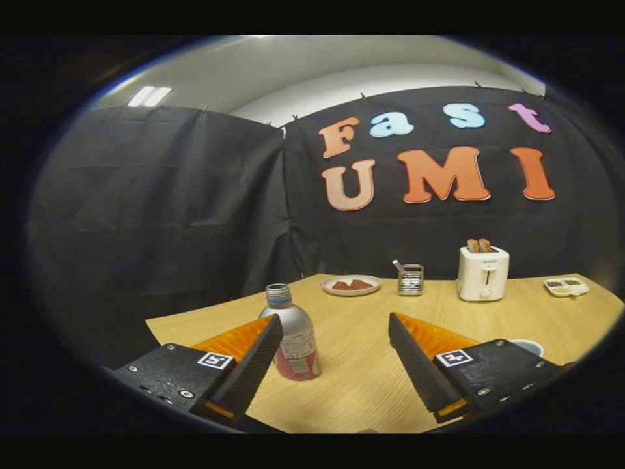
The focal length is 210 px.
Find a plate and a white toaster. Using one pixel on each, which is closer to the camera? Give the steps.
Plate: pixel (359, 277), depth ≈ 91.0 cm
White toaster: pixel (483, 266), depth ≈ 46.4 cm
Comparison: 46.4 < 91.0
Answer: white toaster
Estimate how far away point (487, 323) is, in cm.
35.3
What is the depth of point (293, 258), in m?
1.418
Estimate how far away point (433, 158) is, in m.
0.845
